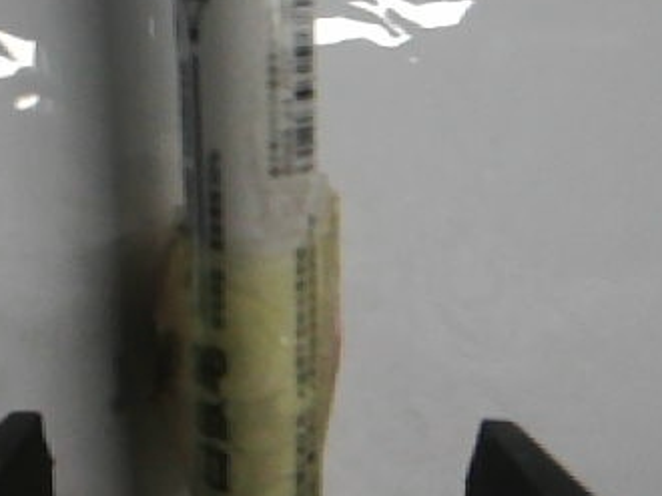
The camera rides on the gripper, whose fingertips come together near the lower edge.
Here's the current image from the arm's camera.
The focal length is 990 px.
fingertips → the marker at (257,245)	4.0 cm
